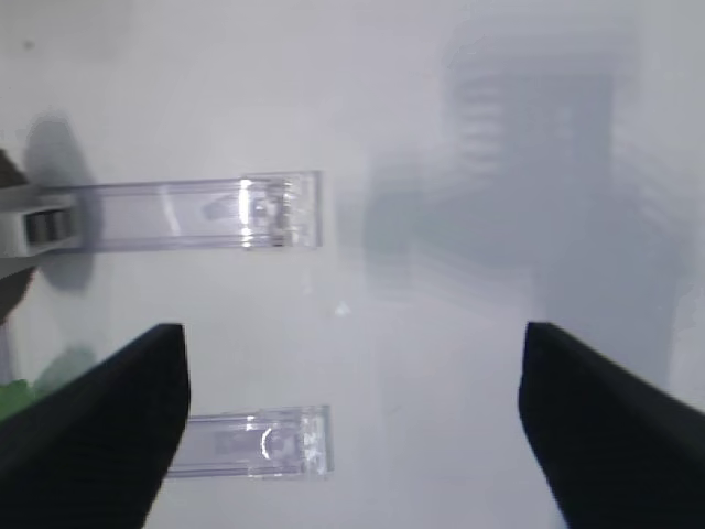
At what distance from the camera does the spot at pixel (x=595, y=185) appear?
Options: 891 millimeters | 257 millimeters | 479 millimeters | 138 millimeters
Answer:
257 millimeters
Camera distance of the spot at pixel (x=325, y=252)?
Options: 457 millimeters | 158 millimeters | 269 millimeters
Answer:
269 millimeters
Quick one: depth of the spot at pixel (x=680, y=379)?
Options: 275 millimeters | 78 millimeters | 146 millimeters
Answer:
275 millimeters
Tell me the distance from the camera to the spot at pixel (x=137, y=200).
Options: 62 millimeters | 129 millimeters | 267 millimeters | 555 millimeters
Answer:
267 millimeters
